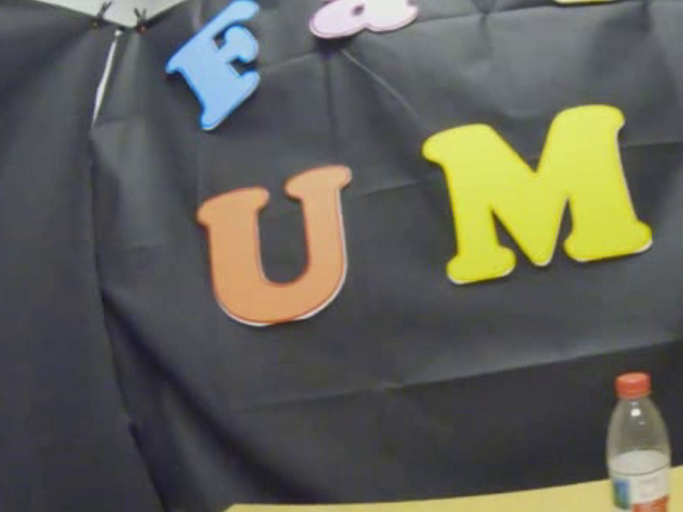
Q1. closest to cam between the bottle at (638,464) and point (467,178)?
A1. The bottle at (638,464) sits closer.

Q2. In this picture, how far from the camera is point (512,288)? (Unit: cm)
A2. 80.5 centimetres, roughly.

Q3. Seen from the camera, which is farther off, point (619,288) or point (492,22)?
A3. Point (492,22) is the farther one.

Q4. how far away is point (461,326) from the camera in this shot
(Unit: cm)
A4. Around 82.1 centimetres.

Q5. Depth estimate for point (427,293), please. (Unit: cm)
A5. Depth: 85.3 centimetres.

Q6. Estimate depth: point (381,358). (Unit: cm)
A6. Roughly 85.5 centimetres.

